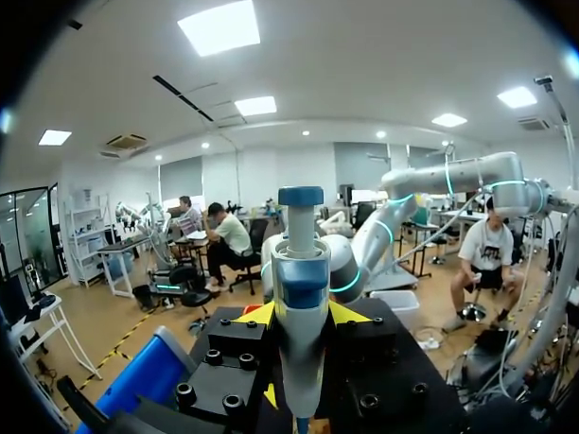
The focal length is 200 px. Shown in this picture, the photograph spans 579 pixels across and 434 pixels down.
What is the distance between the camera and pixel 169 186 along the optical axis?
5.379m

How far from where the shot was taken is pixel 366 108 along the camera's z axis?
2983mm

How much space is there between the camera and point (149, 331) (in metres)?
1.456

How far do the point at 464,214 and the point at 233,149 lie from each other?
5.489m

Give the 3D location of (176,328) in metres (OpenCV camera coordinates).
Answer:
(-1.183, 1.120, 1.590)

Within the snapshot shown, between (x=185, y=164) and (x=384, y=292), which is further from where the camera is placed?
(x=185, y=164)

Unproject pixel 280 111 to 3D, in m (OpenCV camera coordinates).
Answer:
(-0.174, -1.852, 3.160)

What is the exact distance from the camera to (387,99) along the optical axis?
2.543 m

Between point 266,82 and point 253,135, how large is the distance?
2.101 metres

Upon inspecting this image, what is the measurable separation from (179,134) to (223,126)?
3.133 ft

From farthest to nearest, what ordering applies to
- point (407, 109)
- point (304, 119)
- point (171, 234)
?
point (171, 234)
point (304, 119)
point (407, 109)

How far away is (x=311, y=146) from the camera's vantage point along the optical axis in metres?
5.180

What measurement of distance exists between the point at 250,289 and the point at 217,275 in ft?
1.538

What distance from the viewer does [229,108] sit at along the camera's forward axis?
273.2 cm

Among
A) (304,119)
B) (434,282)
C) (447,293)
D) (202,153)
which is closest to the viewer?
(447,293)

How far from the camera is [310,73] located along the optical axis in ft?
6.407

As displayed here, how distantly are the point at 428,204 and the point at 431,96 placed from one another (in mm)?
2354

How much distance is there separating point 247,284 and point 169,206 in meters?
4.384

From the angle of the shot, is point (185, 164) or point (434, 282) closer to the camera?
point (434, 282)

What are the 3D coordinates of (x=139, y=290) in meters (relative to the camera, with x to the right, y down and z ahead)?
(-1.895, 0.882, 1.869)

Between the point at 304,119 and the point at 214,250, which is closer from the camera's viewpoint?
the point at 214,250

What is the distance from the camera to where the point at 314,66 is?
1.798m

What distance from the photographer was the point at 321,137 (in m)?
4.681
